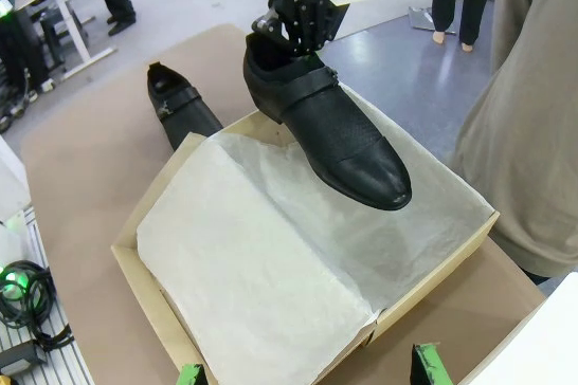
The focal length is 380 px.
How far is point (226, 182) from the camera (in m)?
0.468
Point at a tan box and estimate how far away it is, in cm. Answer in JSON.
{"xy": [258, 126], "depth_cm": 53.4}
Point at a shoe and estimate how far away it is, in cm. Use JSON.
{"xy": [297, 91], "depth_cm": 36.8}
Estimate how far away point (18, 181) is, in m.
1.517
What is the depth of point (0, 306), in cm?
57.8
